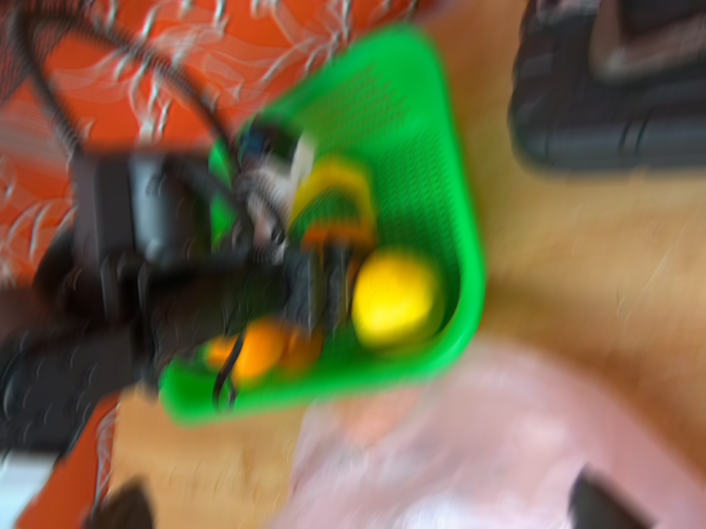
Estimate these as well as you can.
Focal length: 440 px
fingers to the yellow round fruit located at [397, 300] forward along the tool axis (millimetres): 223
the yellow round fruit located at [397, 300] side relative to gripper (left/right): right
